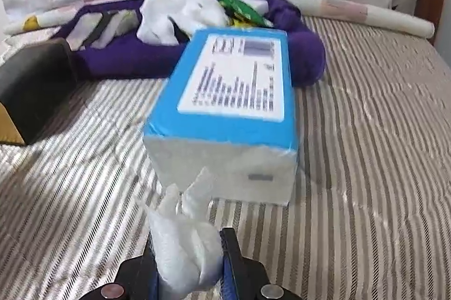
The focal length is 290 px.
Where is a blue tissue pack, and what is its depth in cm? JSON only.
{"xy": [221, 115], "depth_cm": 16.6}
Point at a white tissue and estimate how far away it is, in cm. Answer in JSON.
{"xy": [187, 246], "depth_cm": 10.5}
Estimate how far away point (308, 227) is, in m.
0.18
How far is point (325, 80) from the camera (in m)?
0.29
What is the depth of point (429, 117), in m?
0.23
